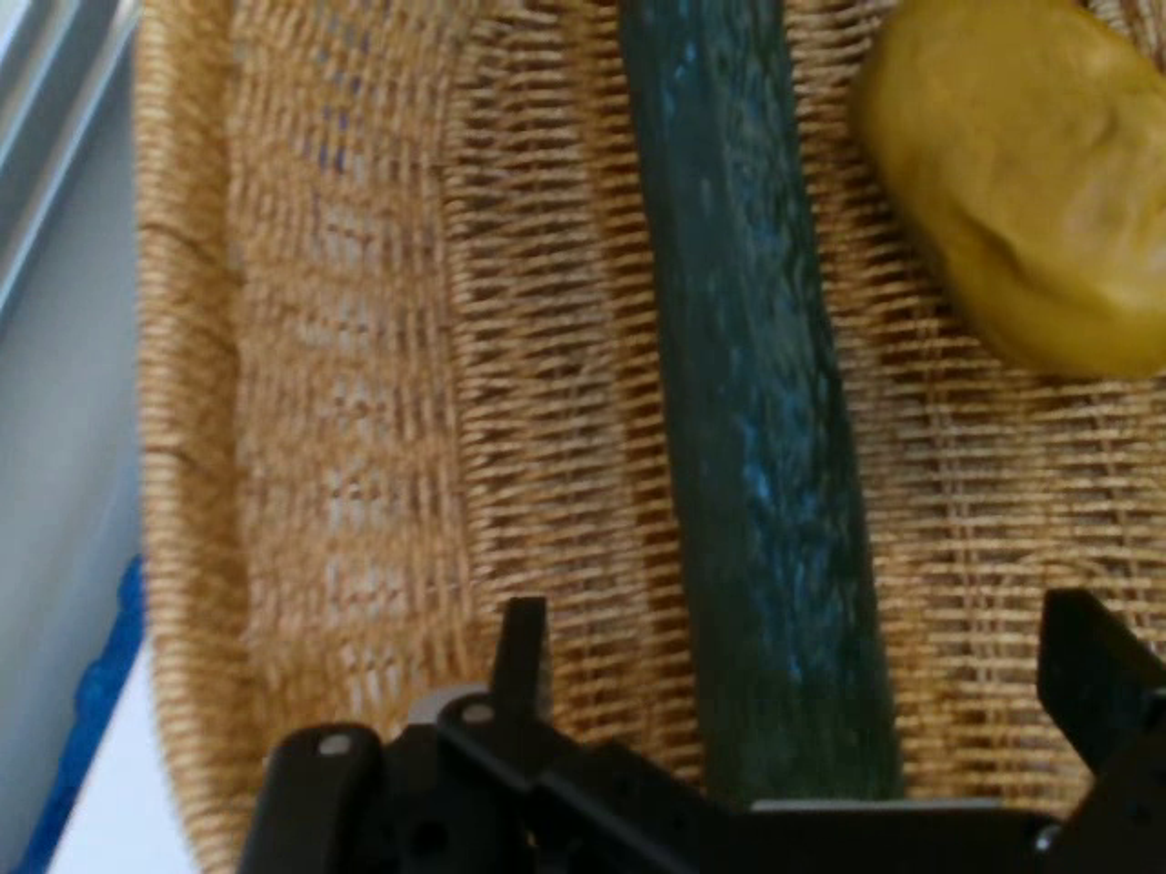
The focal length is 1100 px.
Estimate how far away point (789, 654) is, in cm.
20.5
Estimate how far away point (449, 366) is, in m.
0.26
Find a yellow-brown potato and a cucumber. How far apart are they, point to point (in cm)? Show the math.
Yellow-brown potato: pixel (1010, 119), depth ≈ 20.7 cm
Cucumber: pixel (795, 709), depth ≈ 20.4 cm
Difference in the image plane ≈ 11.7 cm
Depth difference = 20.7 − 20.4 = 0.3 cm
Distance = √(difference in the image plane² + depth difference²) = √(11.7² + 0.3²) = 11.7 cm
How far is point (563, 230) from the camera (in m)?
0.27
